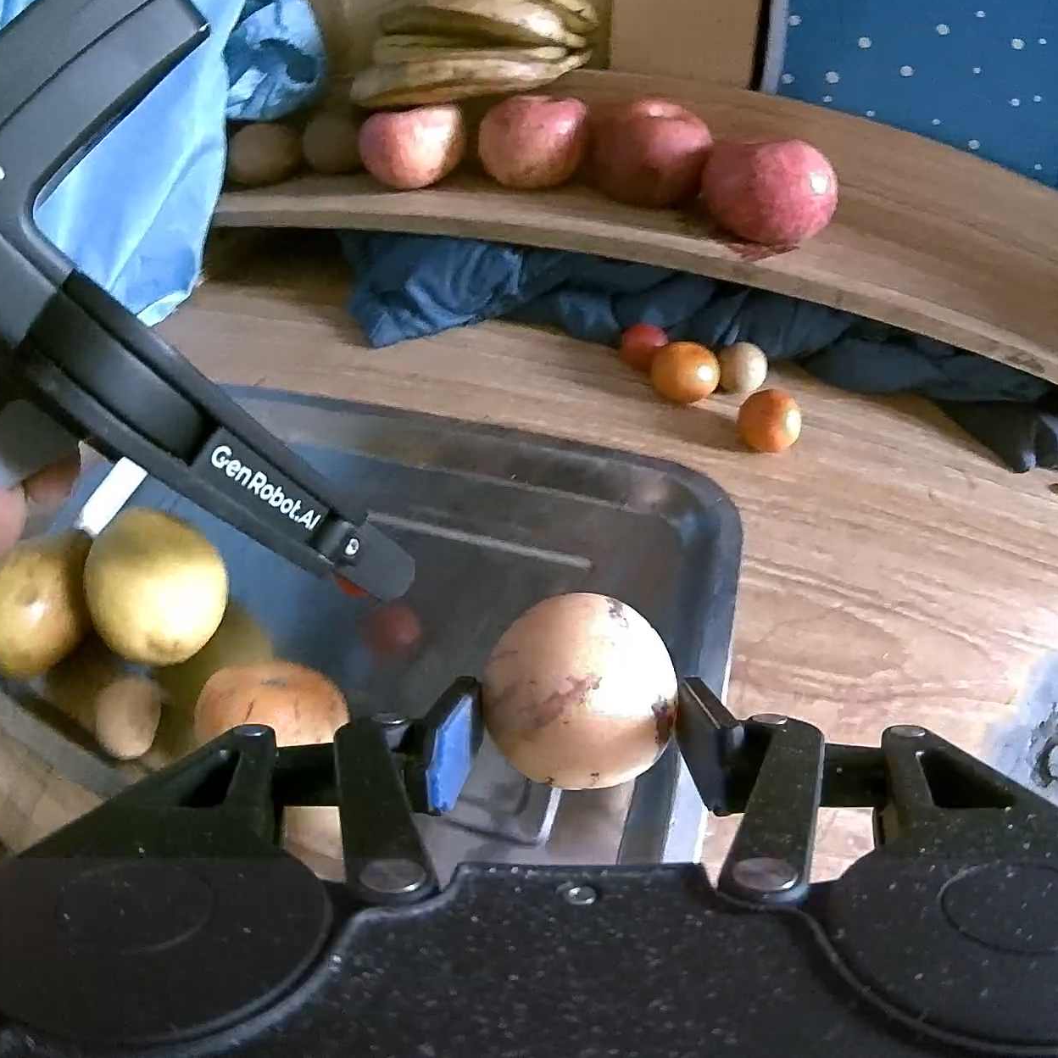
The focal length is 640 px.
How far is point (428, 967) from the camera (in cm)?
4.4
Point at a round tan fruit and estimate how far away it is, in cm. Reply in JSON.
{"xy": [579, 689], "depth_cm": 12.2}
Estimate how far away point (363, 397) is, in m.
0.307
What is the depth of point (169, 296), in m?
0.362
